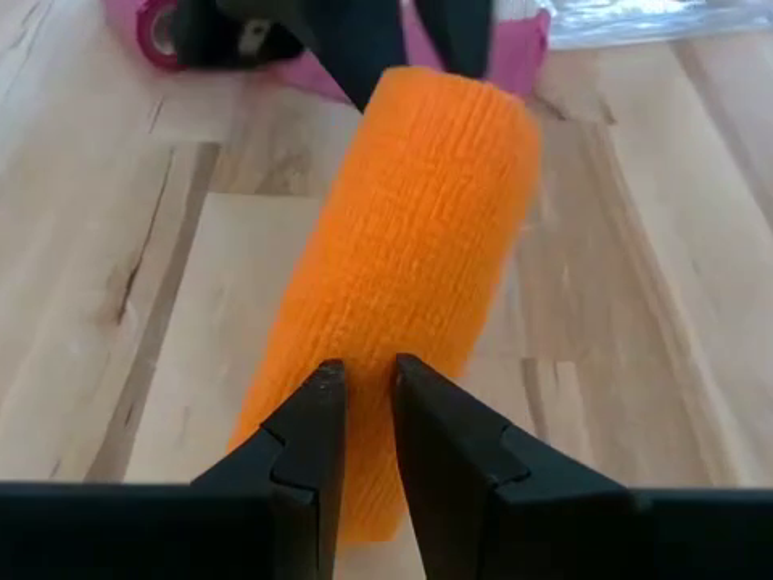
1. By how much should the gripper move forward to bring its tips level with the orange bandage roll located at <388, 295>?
The axial distance from the jaws to the orange bandage roll located at <388, 295> is 10 mm.
